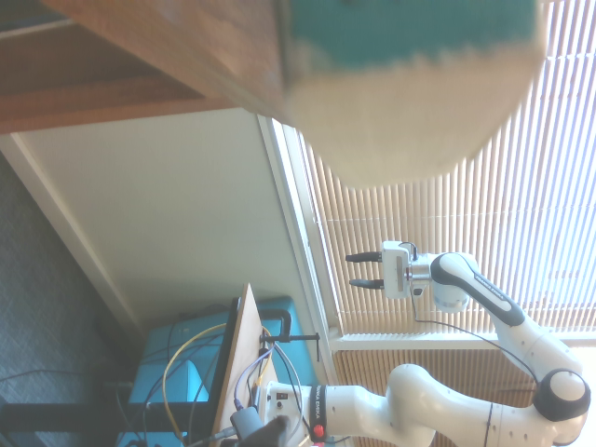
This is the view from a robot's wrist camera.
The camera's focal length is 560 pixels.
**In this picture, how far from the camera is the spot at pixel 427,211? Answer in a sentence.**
Its depth is about 5.9 feet.

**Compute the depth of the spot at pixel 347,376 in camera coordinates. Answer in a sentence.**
That's 8.1 feet.

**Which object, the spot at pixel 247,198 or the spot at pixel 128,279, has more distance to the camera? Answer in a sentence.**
I'd go with the spot at pixel 128,279.

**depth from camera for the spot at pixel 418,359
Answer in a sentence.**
The depth is 7.7 feet.

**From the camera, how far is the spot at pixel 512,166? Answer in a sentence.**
I'd say 5.4 feet.

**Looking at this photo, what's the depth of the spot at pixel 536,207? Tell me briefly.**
Around 5.7 feet.

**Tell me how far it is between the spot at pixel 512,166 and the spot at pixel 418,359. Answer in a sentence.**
That's roughly 3.4 feet.

